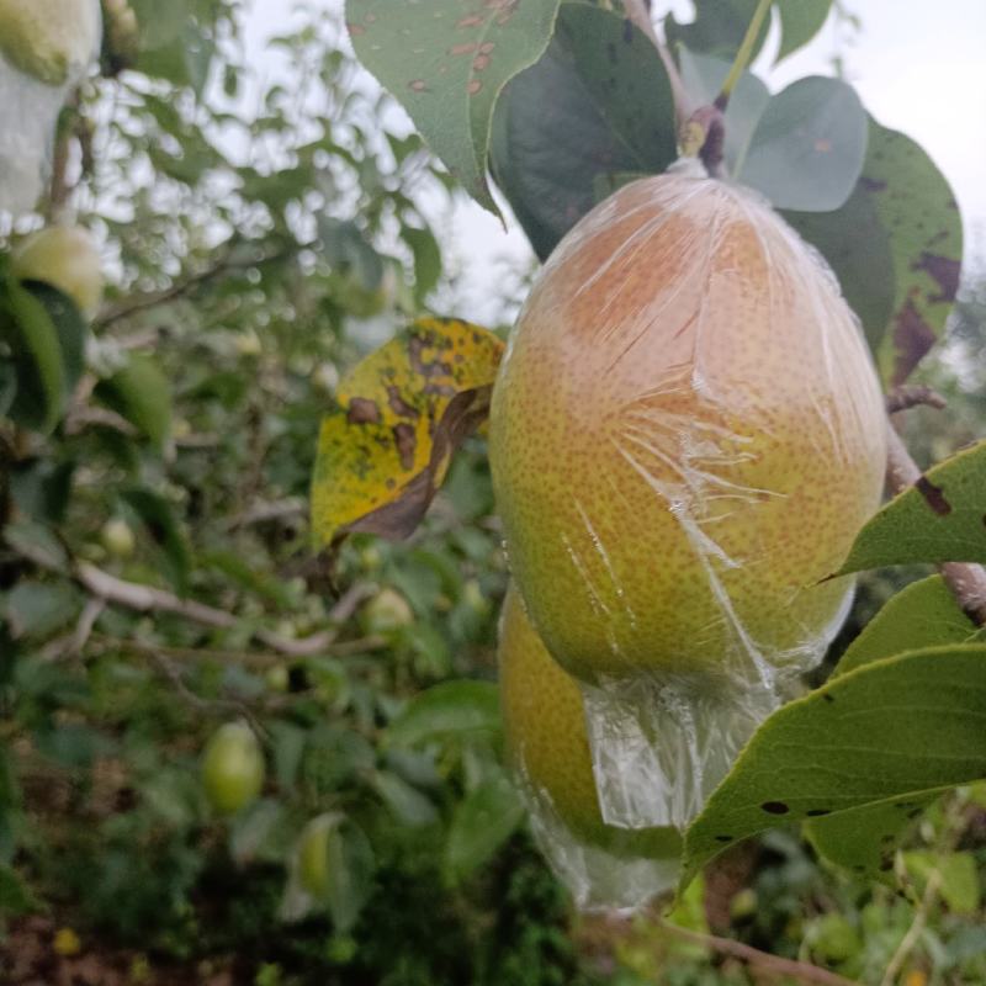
camera distance the small green pear seen at (232, 768) minus point (531, 690) (meters) = 0.696
extra camera distance the tree branch seen at (196, 609) compared to point (746, 577) (meters) = 0.597
point (531, 690) → the tree branch seen at (196, 609) length (meters) = 0.566
point (676, 621) depth from viewpoint (meters) = 0.582
Euclidean distance the small green pear seen at (232, 768) to point (676, 621) (meters) = 0.867
